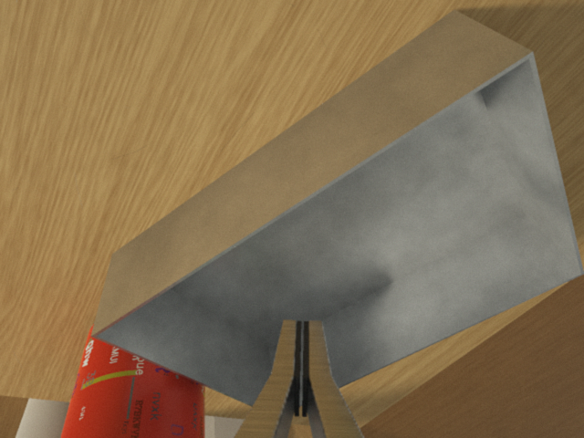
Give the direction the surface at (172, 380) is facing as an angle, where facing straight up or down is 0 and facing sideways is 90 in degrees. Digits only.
90

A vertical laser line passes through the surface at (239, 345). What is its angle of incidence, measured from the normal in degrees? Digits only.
90

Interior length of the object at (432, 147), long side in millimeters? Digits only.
199

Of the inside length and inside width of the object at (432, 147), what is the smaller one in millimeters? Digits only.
140

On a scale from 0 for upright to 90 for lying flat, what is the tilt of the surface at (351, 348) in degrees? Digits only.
0

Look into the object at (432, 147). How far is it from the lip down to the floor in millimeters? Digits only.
50

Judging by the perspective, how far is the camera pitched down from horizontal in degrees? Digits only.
48

